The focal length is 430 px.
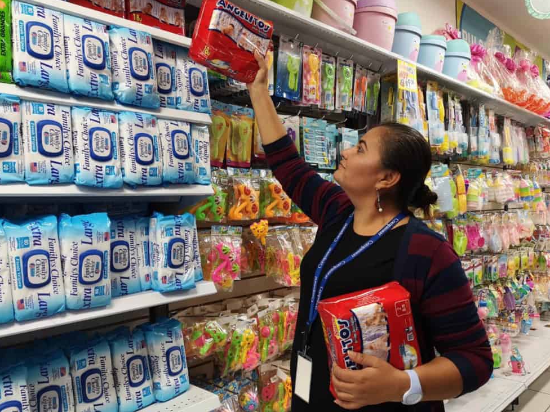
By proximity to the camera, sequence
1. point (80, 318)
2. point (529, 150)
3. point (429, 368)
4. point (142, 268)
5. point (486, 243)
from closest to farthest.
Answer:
1. point (429, 368)
2. point (80, 318)
3. point (142, 268)
4. point (486, 243)
5. point (529, 150)

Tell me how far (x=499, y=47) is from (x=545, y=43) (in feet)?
7.14

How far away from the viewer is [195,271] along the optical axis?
59.7 inches

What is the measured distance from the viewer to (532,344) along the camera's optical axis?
4.09 m

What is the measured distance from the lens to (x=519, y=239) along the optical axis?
13.1 ft

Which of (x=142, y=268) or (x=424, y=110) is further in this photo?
(x=424, y=110)

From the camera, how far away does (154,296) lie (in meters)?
1.41

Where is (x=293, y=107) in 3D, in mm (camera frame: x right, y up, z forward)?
(102, 530, 2309)

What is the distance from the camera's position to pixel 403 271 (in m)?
1.09

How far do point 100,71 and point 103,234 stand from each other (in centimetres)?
49

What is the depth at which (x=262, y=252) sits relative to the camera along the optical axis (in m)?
1.99

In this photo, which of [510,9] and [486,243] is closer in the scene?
[486,243]

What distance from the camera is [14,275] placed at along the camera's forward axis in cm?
112

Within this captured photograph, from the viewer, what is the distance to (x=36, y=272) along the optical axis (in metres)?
1.15

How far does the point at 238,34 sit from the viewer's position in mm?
1366

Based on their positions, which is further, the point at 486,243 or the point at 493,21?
the point at 493,21

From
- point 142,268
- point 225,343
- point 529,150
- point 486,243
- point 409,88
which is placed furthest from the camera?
point 529,150

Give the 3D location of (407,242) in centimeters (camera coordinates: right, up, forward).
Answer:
(34, -9, 111)

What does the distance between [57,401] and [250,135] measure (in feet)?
3.99

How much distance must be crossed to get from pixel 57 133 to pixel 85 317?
53cm

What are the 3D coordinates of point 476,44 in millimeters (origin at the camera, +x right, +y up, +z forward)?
(1766, 1420, 3749)

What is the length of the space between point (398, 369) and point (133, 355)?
0.89 meters

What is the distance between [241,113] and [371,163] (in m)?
0.85
